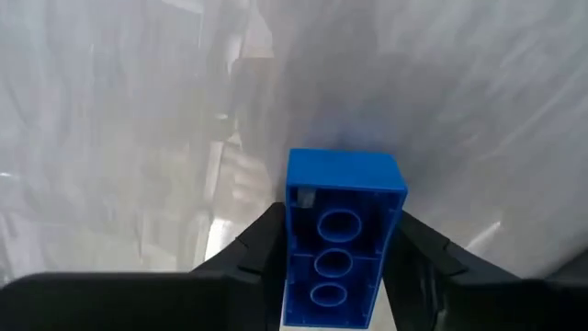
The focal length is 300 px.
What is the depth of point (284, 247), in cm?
8.6
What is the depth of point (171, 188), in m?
0.110
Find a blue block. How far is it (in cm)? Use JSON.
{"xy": [345, 187], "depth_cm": 7.7}
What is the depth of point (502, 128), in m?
0.093
